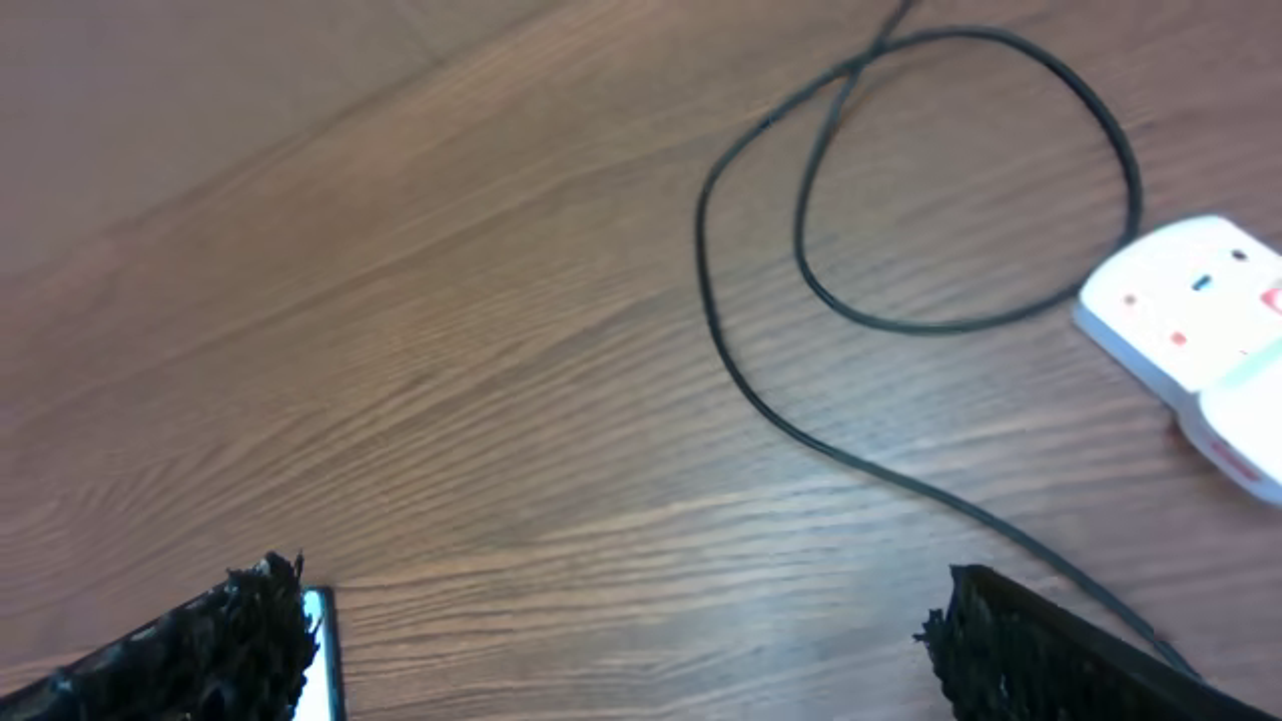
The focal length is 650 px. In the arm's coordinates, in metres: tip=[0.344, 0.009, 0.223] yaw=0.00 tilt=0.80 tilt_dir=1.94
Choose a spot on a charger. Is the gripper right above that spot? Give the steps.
Charger: at (1182, 299)
Going straight down, the gripper lands at: (810, 573)
Gap right in the picture ≈ 0.157 m
Gap up in the picture ≈ 0.107 m
Picture right, in the arm's axes = (cos(yaw), sin(yaw)) = (cos(0.00), sin(0.00)) = (1.000, 0.000)
Picture up, in the arm's axes = (-sin(yaw), cos(yaw)) = (0.000, 1.000)
Move = gap right * picture right + gap up * picture up = 0.157 * (1.000, 0.000) + 0.107 * (0.000, 1.000) = (0.157, 0.107) m
Goal = tip + move = (0.344, 0.009) + (0.157, 0.107) = (0.501, 0.116) m
Distance to move = sqrt(0.157^2 + 0.107^2) = 0.190 m
Lined up (within 0.02 m)? 0.190 >= 0.02, so no
